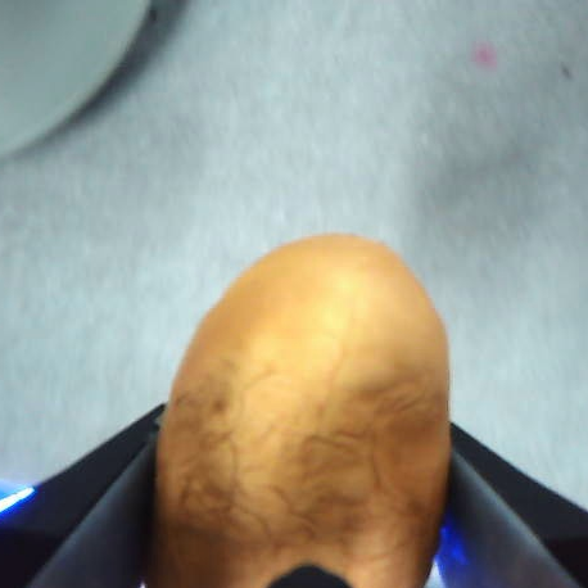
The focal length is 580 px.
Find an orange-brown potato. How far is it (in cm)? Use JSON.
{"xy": [304, 448], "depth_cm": 8.4}
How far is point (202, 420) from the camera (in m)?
0.090
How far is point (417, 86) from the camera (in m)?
0.276
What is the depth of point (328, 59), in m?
0.281
